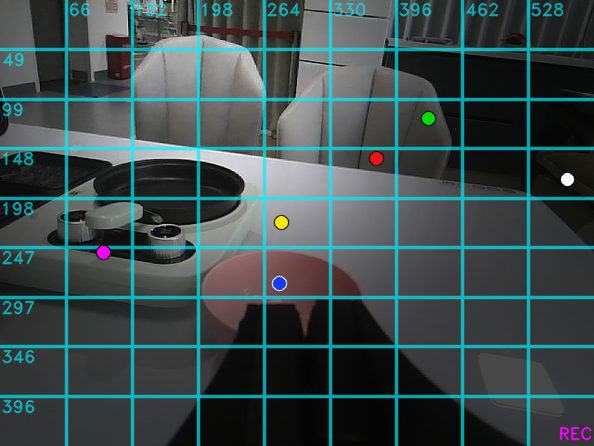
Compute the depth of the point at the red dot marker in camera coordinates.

Approx. 132.2cm

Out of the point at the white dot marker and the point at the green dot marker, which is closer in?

The point at the green dot marker

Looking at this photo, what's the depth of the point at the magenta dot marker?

Approx. 39.9cm

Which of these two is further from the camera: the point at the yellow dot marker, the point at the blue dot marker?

The point at the yellow dot marker

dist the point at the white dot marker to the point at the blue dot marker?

Approx. 131.4cm

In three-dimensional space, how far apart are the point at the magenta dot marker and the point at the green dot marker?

Approx. 101.5cm

